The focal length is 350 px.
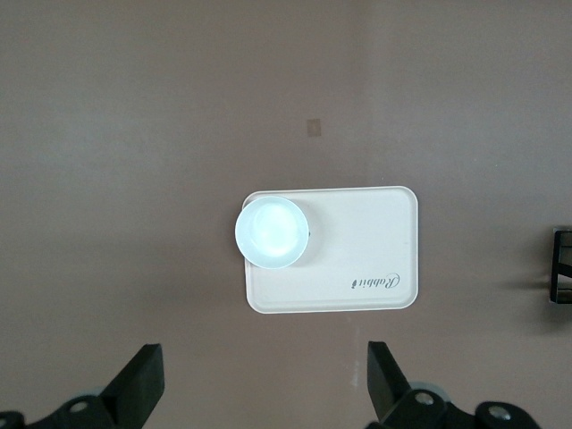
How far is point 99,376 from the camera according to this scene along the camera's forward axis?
0.64 m

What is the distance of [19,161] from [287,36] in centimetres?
51.7

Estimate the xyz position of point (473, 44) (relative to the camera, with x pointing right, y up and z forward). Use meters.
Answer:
(0.311, 0.294, 0.578)

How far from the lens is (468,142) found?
0.59 m

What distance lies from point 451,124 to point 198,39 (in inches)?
17.92

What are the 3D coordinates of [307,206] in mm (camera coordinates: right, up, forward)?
(32, 22, 608)

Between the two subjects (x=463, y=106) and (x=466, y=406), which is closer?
(x=463, y=106)

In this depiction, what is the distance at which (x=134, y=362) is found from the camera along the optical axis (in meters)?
0.13

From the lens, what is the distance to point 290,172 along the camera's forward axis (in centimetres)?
60.3

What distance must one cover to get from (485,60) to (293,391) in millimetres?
676

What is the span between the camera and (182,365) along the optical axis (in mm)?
638

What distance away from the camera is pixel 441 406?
0.332 feet

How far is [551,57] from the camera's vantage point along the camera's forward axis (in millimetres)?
580

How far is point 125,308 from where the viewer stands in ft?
2.06

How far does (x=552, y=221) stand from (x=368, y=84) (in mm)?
406

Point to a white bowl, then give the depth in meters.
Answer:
[273,231], 0.595 meters

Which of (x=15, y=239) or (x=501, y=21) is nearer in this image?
(x=501, y=21)

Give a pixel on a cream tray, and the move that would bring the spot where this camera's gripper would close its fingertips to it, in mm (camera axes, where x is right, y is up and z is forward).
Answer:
(375,231), offset (163, 38, 446)
